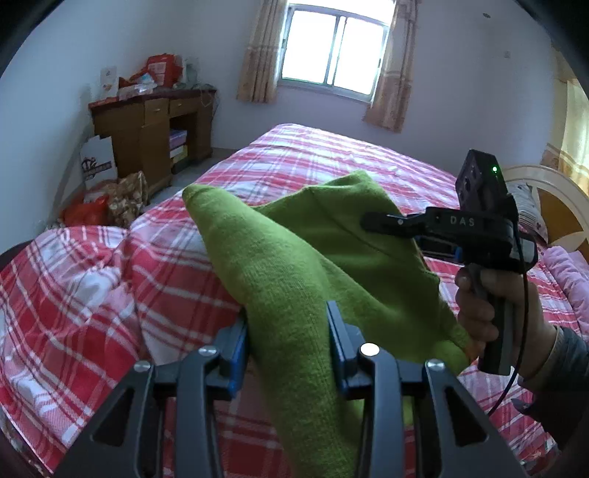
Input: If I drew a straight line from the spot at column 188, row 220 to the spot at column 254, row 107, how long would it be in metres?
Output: 2.13
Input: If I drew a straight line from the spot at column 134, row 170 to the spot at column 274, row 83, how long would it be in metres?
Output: 1.45
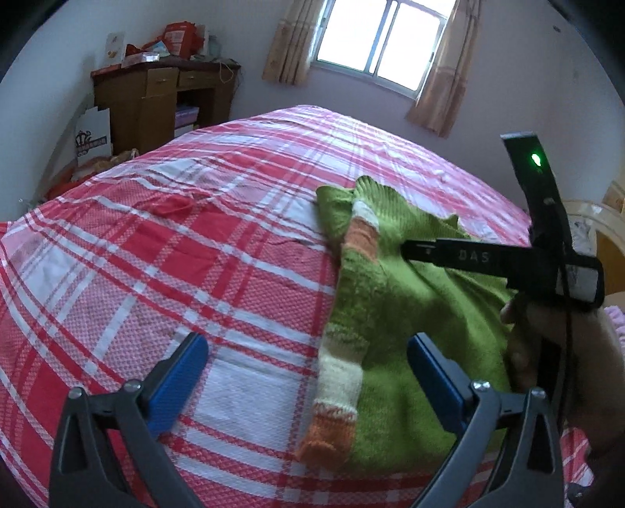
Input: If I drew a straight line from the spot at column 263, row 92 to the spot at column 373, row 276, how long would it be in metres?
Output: 2.22
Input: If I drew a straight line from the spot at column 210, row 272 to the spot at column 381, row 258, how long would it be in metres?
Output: 0.11
